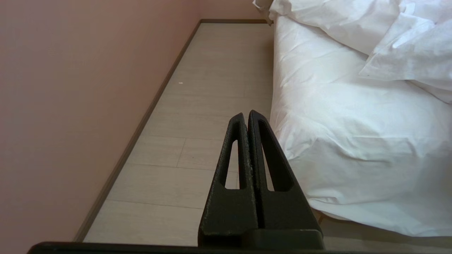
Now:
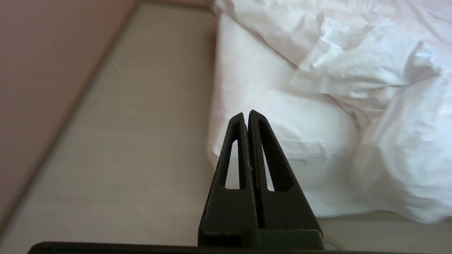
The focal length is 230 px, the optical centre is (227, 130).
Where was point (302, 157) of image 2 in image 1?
[383, 158]
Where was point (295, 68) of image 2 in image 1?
[366, 58]
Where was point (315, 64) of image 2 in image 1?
[395, 45]
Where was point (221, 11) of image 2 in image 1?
[278, 14]
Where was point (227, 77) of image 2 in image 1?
[287, 74]
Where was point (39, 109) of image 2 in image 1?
[116, 120]
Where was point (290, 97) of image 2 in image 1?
[364, 88]
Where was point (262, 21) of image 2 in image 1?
[323, 14]
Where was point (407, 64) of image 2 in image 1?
out of view
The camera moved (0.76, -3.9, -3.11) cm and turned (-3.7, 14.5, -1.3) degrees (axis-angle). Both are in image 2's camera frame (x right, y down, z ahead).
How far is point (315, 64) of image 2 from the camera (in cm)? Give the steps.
Match in image 1: (395, 45)
Lens distortion: small
With the camera's turn undone = (395, 45) rotated by (3.7, -14.5, 1.3) degrees = (323, 43)
Disparity in y = 43 − 64 = -21 px
Pixels from centre = 43 − 130 = -87 px
Depth = (focal length × move down − pixels from centre × move ahead) / disparity = (230 × (-3.9) − (-87) × (-3.11)) / (-21) = (-897 − 270.57) / (-21) = -1167.57 / (-21) = 55.6 cm
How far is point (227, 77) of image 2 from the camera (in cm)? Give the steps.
Match in image 1: (287, 74)
Lens distortion: small
With the camera's turn undone = (287, 74) rotated by (3.7, -14.5, 1.3) degrees = (229, 61)
Disparity in y = 61 − 77 = -16 px
Pixels from centre = 61 − 130 = -69 px
Depth = (focal length × move down − pixels from centre × move ahead) / disparity = (230 × (-3.9) − (-69) × (-3.11)) / (-16) = (-897 − 214.59) / (-16) = -1111.59 / (-16) = 69.5 cm
